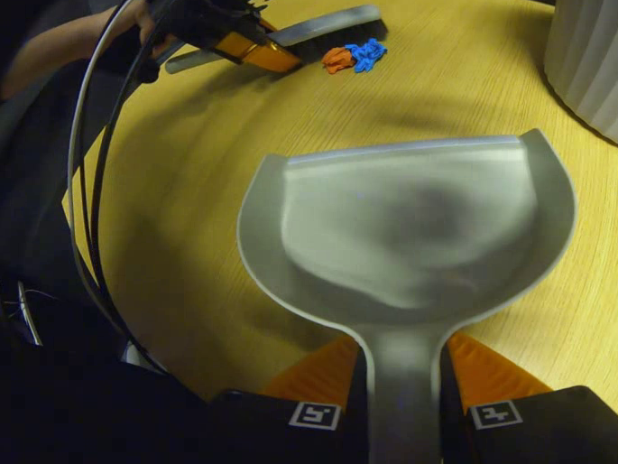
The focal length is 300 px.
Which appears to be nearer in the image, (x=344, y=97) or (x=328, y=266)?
(x=328, y=266)

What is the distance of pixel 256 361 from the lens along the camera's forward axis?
0.208 m

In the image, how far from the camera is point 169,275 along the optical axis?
27.2 cm

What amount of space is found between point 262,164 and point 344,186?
0.061m

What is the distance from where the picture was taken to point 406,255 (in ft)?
0.540

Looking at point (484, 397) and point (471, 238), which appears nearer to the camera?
point (484, 397)

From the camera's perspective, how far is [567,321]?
0.123m

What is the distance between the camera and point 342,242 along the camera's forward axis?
183mm

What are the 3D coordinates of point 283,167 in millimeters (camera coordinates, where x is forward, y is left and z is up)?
(211, 20, 53)

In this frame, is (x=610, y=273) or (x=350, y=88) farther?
(x=350, y=88)

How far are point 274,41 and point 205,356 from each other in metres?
0.354

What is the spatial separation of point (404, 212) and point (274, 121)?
180 millimetres

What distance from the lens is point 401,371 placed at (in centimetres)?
9.8

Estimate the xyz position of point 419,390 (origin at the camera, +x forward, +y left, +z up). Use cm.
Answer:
(8.8, -3.5, -6.9)

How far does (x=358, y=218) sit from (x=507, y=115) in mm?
164

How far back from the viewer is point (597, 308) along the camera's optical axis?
0.372ft

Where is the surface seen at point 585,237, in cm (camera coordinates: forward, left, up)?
(13.0, -18.4, -1.0)

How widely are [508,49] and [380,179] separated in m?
0.245

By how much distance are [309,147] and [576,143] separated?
0.766 feet

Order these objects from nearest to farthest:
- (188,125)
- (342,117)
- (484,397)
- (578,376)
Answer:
(484,397)
(578,376)
(342,117)
(188,125)

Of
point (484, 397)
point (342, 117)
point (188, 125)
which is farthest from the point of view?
point (188, 125)

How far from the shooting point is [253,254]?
16.9cm

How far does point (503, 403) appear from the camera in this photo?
5.8 cm
